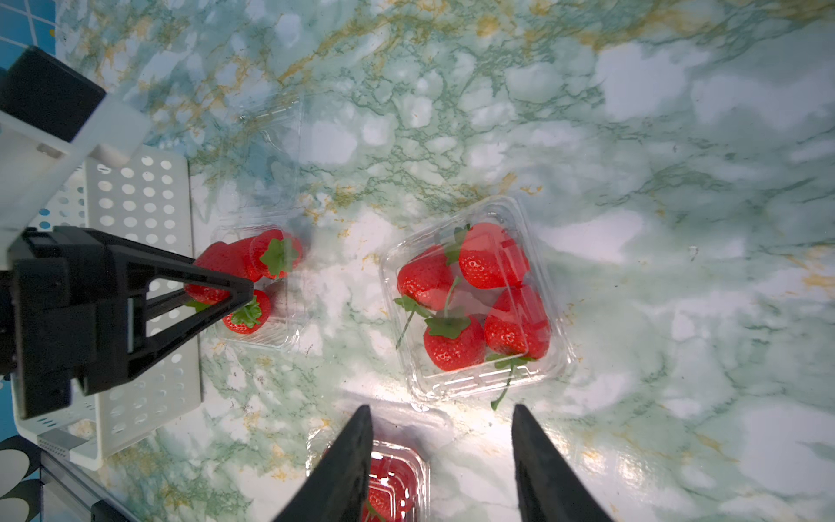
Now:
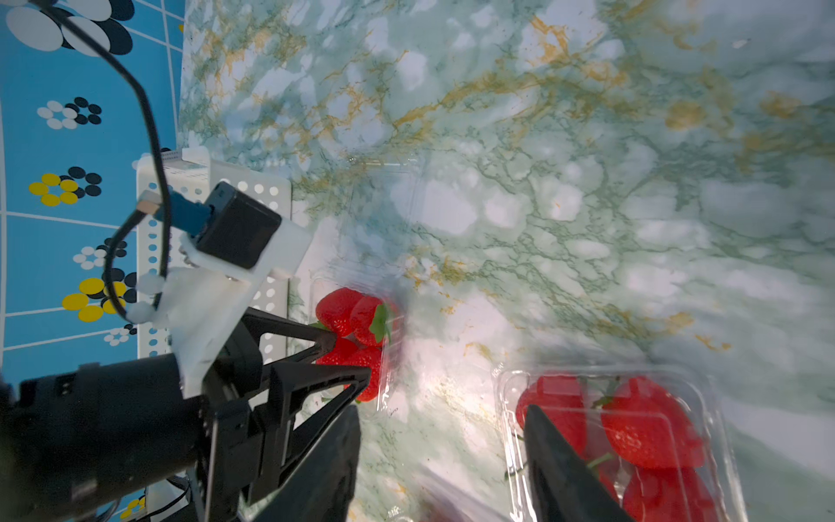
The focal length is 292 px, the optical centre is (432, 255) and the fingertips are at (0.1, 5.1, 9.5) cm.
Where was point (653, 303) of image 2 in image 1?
[490, 173]
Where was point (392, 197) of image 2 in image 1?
[284, 146]
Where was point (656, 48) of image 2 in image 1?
out of view
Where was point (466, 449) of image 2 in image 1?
[375, 355]
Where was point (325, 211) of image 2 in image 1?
[224, 177]
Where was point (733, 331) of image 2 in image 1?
[541, 176]
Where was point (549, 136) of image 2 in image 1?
[401, 61]
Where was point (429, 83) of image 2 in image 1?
[304, 38]
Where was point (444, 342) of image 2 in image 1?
[344, 264]
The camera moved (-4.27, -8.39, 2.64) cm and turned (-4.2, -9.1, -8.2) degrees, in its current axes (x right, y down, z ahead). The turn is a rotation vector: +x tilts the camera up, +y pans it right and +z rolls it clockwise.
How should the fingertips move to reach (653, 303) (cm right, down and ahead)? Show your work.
Same point in image 1: (490, 173)
Lens distortion: small
With the camera's turn undone = (490, 173) rotated by (4.2, 9.1, 8.2) degrees = (556, 158)
Shift in y = 158 - 303 = -145 px
Pixels from centre = 158 - 255 = -97 px
Depth = (focal length * move down - pixels from centre * move ahead) / shift = (292 * (-8.39) - (-97) * 2.64) / (-145) = (-2449.88 - (-256.08)) / (-145) = -2193.8 / (-145) = 15.1 cm
Right of the camera ~ 11.4 cm
Down from the camera ~ 2.3 cm
From the fingertips = (right, down, depth) - fingertips = (11.4, 2.3, 15.1) - (0.1, 5.1, 9.5) = (11.3, -2.8, 5.6) cm
Is that point where the fingertips would close? no
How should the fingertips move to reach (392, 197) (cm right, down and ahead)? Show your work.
Same point in image 1: (284, 146)
Lens distortion: small
With the camera's turn undone = (284, 146) rotated by (4.2, 9.1, 8.2) degrees = (352, 112)
Shift in y = 112 - 197 = -85 px
Pixels from centre = 112 - 255 = -143 px
Depth = (focal length * move down - pixels from centre * move ahead) / shift = (292 * (-8.39) - (-143) * 2.64) / (-85) = (-2449.88 - (-377.52)) / (-85) = -2072.36 / (-85) = 24.4 cm
Right of the camera ~ -3.4 cm
Down from the camera ~ -4.6 cm
From the fingertips = (right, down, depth) - fingertips = (-3.4, -4.6, 24.4) - (0.1, 5.1, 9.5) = (-3.5, -9.7, 14.9) cm
Is that point where the fingertips would close? no
